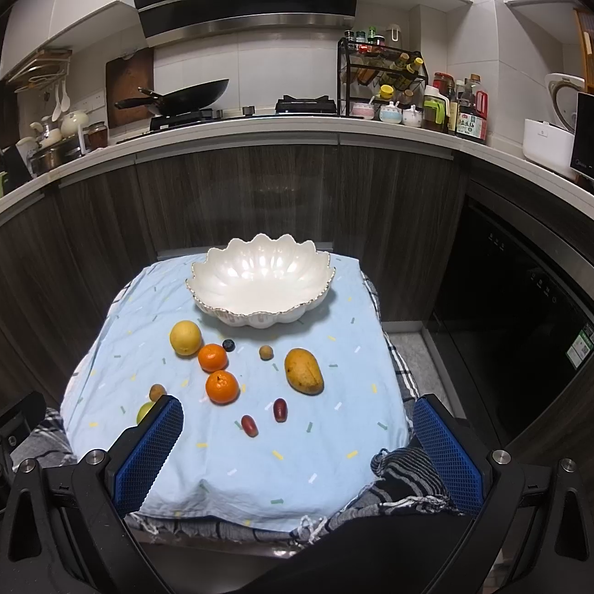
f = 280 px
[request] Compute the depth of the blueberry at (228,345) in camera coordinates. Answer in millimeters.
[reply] 454 millimeters
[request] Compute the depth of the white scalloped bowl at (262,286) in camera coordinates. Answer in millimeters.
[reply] 591 millimeters
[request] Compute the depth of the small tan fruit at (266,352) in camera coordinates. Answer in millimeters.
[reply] 437 millimeters
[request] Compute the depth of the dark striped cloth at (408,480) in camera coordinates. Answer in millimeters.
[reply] 234 millimeters
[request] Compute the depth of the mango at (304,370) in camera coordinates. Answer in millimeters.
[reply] 389 millimeters
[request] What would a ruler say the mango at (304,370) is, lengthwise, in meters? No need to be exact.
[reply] 0.07 meters
